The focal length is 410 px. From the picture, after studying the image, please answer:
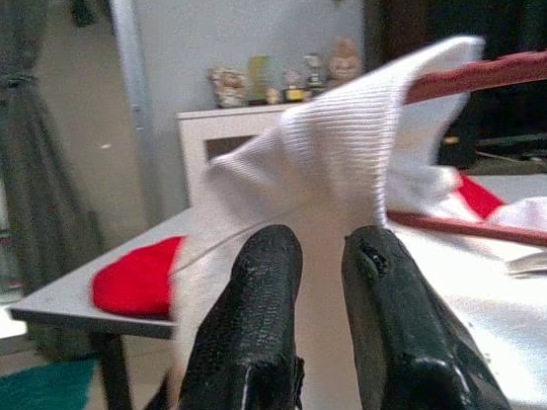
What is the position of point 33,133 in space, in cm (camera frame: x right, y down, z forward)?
(-69.4, -20.8, 119.8)

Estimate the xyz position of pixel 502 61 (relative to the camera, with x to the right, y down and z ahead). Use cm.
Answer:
(6.0, -3.8, 10.5)

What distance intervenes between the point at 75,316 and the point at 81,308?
1.5cm

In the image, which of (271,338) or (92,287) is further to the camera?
(92,287)

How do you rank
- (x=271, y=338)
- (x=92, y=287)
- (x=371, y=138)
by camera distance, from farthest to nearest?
(x=92, y=287) → (x=371, y=138) → (x=271, y=338)

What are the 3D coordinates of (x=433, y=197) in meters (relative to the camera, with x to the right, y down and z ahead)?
(0.058, -0.002, 0.146)

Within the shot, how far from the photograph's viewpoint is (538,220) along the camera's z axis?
42.3cm

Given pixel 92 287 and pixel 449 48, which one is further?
pixel 92 287

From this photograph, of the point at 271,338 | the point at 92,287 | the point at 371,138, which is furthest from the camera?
the point at 92,287

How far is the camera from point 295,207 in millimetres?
125

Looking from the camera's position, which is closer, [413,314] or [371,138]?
[413,314]

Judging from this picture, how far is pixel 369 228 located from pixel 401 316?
2.9 cm

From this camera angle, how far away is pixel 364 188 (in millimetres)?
97

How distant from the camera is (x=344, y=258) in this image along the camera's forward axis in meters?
0.087

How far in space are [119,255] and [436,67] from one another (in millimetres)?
610

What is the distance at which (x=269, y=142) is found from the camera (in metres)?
0.130

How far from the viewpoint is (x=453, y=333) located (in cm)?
6.0

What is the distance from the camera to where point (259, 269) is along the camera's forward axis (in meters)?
0.073

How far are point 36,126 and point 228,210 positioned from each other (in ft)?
4.159

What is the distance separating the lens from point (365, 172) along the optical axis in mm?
97

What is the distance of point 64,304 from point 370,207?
1.566 feet

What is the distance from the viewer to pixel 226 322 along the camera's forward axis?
0.064 meters

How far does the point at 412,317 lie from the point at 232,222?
0.301ft
